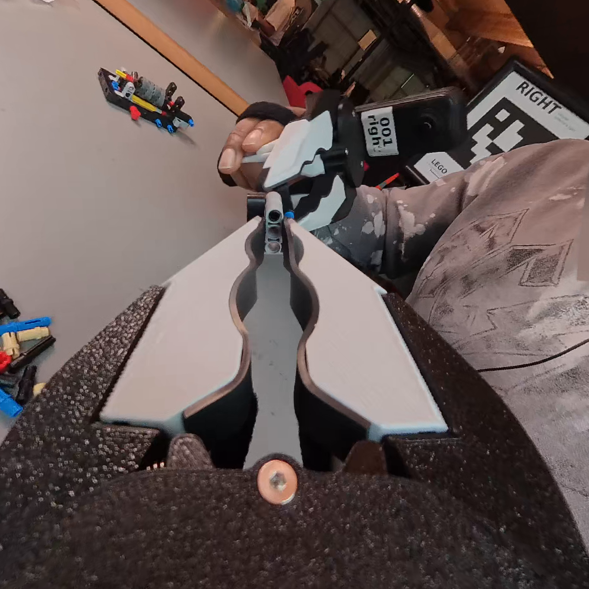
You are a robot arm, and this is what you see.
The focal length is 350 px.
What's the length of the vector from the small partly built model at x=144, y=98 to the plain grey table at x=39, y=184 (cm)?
Between the small partly built model at x=144, y=98 and the plain grey table at x=39, y=184, the distance is 22.1cm.
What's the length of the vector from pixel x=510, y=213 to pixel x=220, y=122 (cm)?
Between pixel x=510, y=213 and pixel x=220, y=122, the distance is 44.8cm.
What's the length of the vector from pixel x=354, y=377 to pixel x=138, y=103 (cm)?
Between pixel x=354, y=377 and pixel x=138, y=103, the distance is 42.7cm.
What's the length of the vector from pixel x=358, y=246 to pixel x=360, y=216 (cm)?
Between pixel x=358, y=246 and pixel x=360, y=216, the distance is 4.3cm.
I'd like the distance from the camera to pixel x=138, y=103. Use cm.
Measured from the camera, pixel x=138, y=103 is 37.0cm away.
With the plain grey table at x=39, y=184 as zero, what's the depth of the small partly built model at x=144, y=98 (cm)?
From the viewpoint, the small partly built model at x=144, y=98 is farther than the plain grey table at x=39, y=184 by approximately 15.6cm.
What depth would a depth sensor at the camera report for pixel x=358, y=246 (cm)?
Pixel x=358, y=246 appears at a camera distance of 48.6cm.
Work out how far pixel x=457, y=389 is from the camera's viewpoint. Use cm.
The camera sees pixel x=457, y=389 at a depth of 7.4cm.
